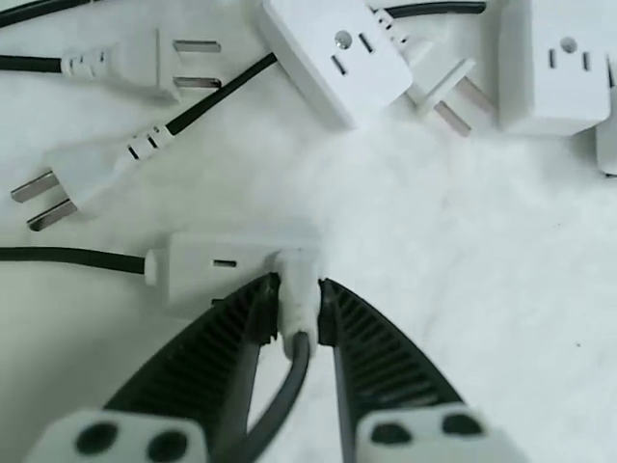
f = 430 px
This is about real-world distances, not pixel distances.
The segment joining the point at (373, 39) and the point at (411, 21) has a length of 30 mm.
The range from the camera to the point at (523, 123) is 173 mm.
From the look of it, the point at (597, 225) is 182 mm from the camera.
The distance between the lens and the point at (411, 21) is 181 mm.
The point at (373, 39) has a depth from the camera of 163 mm.
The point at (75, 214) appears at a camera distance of 167 mm.
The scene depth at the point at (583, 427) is 178 mm.
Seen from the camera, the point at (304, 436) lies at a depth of 172 mm.
